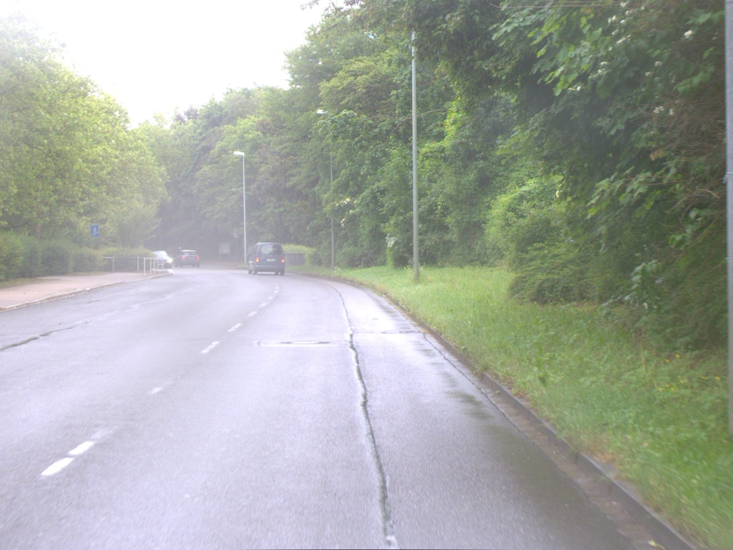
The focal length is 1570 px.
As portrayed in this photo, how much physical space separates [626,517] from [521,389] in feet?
21.9

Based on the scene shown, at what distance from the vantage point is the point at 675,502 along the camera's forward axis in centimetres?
830

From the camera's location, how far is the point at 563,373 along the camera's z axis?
14.7m

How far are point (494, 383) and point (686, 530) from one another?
350 inches

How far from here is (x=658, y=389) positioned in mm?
12467

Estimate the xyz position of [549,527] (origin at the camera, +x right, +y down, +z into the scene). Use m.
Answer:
(0.99, 1.36, 8.48)

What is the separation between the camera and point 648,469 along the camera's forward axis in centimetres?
953

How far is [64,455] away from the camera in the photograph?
10816 mm

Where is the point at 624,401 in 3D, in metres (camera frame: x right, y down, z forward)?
(2.02, 0.98, 12.29)

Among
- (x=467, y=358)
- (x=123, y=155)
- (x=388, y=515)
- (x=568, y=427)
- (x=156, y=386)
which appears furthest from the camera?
(x=123, y=155)

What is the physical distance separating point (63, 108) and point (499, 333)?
44375 mm

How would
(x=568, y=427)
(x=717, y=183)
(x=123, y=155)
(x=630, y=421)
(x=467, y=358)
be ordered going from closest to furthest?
1. (x=630, y=421)
2. (x=568, y=427)
3. (x=717, y=183)
4. (x=467, y=358)
5. (x=123, y=155)

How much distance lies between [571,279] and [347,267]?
5107 centimetres

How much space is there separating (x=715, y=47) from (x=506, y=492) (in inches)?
169

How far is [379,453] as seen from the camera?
1129cm

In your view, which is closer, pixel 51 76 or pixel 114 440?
pixel 114 440

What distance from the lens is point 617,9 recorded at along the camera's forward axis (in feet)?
43.5

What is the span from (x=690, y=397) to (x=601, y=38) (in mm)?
2851

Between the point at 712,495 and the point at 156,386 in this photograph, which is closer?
the point at 712,495

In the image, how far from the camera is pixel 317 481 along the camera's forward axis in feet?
32.5

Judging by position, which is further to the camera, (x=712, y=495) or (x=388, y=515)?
(x=388, y=515)

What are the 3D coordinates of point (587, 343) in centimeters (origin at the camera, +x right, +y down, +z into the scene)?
(246, 76, 1751)

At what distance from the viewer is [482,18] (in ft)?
59.3
